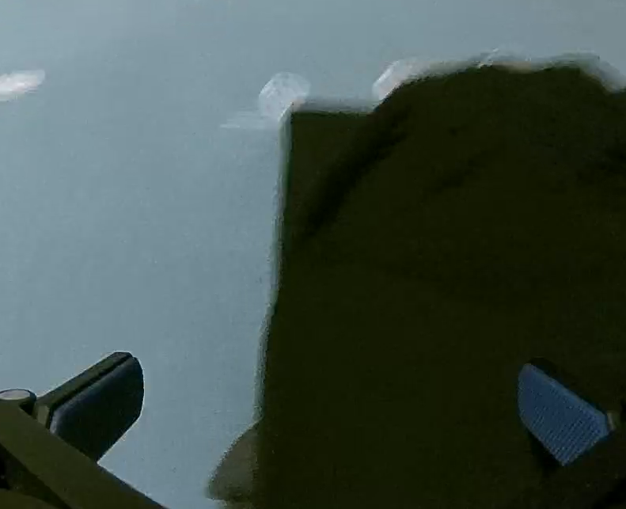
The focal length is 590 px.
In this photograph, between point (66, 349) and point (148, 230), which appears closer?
point (66, 349)

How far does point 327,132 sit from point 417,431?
0.560 ft

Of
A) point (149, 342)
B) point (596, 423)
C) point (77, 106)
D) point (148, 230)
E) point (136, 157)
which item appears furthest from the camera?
point (77, 106)

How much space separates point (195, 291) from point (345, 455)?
125mm

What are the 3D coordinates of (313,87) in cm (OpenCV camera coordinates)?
(0.0, -10.3, 35.4)

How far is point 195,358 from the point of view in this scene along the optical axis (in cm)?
21.7

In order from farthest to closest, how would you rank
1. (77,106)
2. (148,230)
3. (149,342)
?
(77,106) → (148,230) → (149,342)

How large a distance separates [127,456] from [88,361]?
1.88 inches

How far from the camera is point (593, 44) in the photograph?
379 mm

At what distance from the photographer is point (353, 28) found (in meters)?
0.415

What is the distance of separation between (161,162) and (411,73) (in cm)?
16.8

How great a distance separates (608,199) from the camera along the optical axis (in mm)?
199

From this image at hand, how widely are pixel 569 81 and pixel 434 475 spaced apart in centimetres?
20.0

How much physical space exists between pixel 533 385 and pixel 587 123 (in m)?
0.157

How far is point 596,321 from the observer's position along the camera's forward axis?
0.151 meters

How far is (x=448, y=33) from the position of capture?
401 mm

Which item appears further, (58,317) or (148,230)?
(148,230)

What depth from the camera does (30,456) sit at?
0.073 meters

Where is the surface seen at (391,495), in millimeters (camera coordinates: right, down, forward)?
(18, 57, 130)

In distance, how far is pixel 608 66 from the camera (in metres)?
0.353

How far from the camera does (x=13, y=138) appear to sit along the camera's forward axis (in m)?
0.347

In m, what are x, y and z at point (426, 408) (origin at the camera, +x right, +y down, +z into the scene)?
(0.028, 0.038, 0.140)
